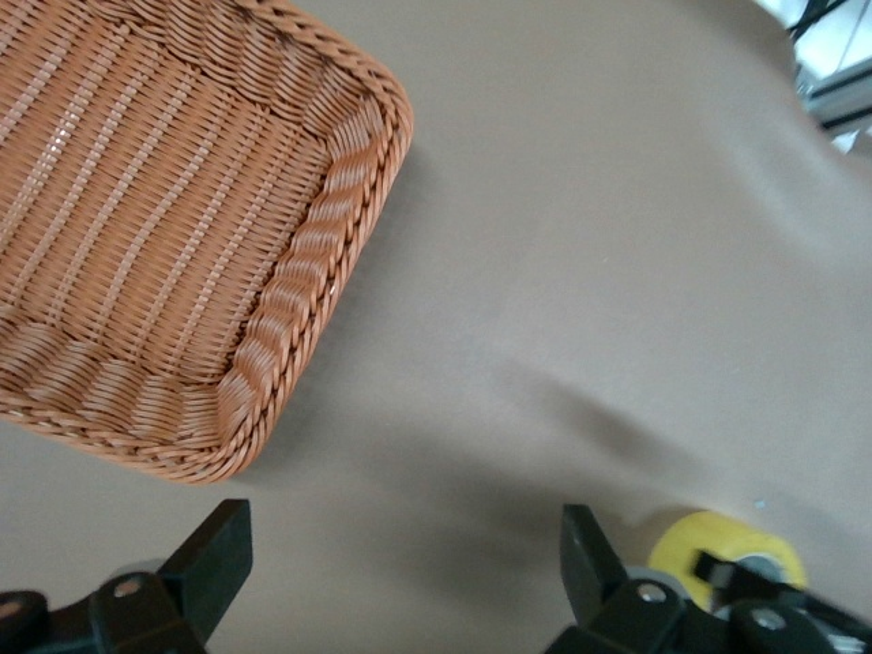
Q: How much further along its pointing direction must the tool tip go to reach the level of the brown basket at column 205, row 150 (cm)? Round it.
A: 17 cm
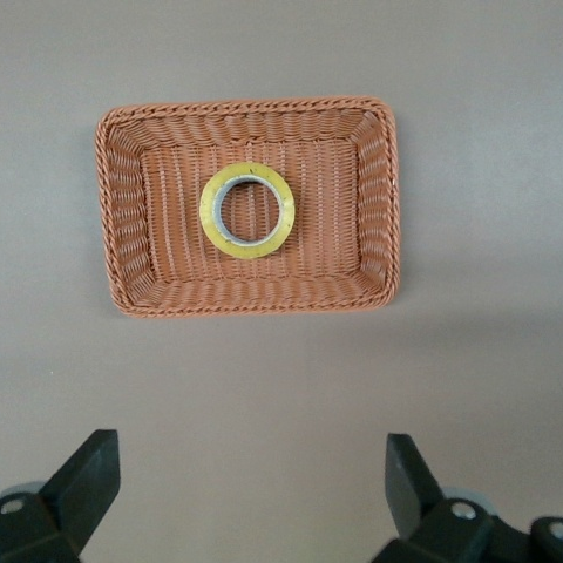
Q: How much further along its pointing direction must the tool tip go to reach the level of the tape at column 239, row 173 (cm)? Round it.
A: 39 cm
